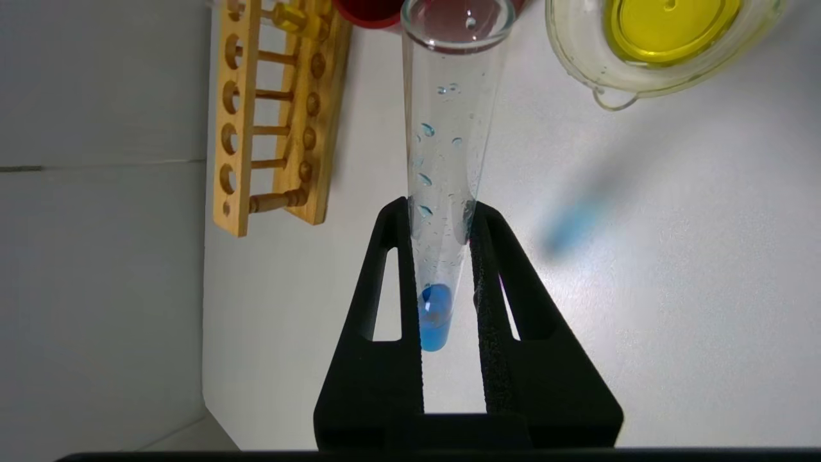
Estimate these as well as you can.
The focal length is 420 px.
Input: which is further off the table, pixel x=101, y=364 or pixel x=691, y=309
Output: pixel x=101, y=364
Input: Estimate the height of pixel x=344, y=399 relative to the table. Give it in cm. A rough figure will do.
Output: 20 cm
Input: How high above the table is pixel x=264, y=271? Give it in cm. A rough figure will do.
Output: 0 cm
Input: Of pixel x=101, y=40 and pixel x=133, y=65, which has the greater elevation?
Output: pixel x=101, y=40
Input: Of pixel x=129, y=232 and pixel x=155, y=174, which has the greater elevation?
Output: pixel x=129, y=232
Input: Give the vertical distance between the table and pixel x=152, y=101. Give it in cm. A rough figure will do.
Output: 6 cm
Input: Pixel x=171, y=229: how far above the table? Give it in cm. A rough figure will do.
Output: 4 cm
